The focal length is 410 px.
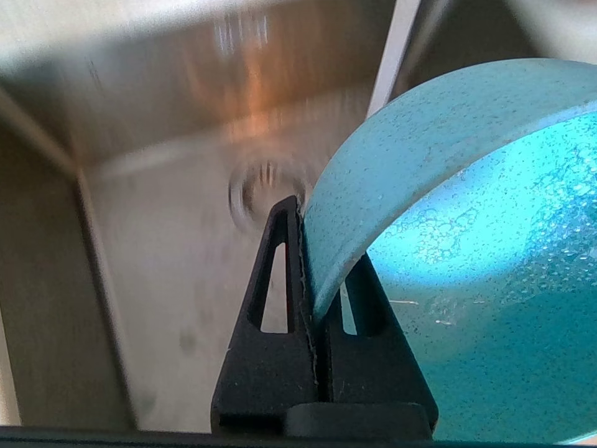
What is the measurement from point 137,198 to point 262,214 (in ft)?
0.54

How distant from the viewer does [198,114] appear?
485 millimetres

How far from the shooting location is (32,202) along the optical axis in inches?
14.58

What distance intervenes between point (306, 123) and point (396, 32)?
346 millimetres

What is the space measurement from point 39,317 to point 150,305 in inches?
6.46

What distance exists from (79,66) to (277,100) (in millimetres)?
244

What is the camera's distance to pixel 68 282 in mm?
394

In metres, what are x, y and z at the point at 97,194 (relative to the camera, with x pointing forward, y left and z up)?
(0.505, 0.264, 0.039)

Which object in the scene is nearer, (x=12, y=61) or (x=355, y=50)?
(x=12, y=61)

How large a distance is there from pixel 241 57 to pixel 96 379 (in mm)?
367

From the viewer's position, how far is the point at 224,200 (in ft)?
1.73

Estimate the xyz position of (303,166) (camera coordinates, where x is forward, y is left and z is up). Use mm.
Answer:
(555, -6, 79)

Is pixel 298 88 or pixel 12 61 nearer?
pixel 12 61

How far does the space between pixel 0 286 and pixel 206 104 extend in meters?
0.30

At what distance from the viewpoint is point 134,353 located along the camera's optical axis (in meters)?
0.46

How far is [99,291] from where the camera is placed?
461 mm

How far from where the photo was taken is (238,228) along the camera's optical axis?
51.9 cm

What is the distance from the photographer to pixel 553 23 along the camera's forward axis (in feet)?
1.26

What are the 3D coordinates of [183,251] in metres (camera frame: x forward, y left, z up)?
(0.501, 0.147, -0.035)

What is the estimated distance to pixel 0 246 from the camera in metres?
0.29

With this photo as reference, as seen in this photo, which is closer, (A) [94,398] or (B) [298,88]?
(A) [94,398]
